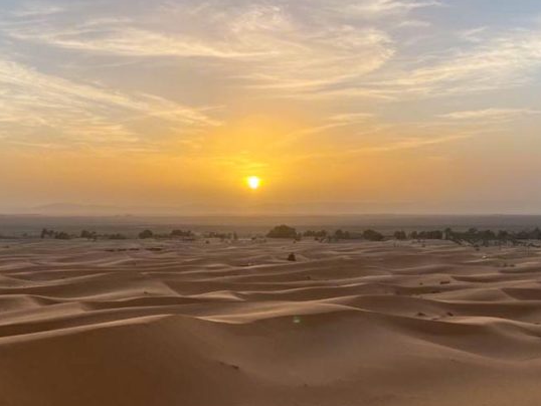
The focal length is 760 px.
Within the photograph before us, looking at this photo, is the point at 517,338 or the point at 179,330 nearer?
the point at 179,330

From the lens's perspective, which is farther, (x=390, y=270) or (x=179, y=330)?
(x=390, y=270)

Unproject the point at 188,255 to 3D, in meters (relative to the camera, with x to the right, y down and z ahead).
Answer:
(-5.27, 3.43, 48.71)

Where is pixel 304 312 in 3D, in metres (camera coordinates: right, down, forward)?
(0.86, 2.81, 19.33)

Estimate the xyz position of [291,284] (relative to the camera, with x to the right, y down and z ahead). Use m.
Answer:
(0.82, 3.30, 30.22)

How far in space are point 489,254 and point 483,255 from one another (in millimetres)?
1426

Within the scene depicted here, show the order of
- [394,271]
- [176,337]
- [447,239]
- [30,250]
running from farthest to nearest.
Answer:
[447,239], [30,250], [394,271], [176,337]

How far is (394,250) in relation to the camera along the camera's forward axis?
51.6 m

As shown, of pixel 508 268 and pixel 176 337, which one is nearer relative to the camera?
pixel 176 337

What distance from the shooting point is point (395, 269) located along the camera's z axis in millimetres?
39552

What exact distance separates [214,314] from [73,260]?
26.8 metres

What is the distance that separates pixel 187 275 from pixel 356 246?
89.4ft

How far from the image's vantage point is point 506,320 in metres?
21.7

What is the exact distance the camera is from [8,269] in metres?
37.2

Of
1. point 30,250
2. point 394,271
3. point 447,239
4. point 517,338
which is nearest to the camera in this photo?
point 517,338

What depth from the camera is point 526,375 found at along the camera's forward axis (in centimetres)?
1422

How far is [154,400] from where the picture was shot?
1179cm

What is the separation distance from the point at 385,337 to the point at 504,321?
5.18 metres

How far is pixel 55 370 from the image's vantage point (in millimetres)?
12170

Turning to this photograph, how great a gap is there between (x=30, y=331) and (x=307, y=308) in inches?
291

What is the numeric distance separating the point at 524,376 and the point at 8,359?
30.4 ft

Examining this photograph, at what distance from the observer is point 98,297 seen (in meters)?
24.7

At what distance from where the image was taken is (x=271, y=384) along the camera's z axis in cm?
1328
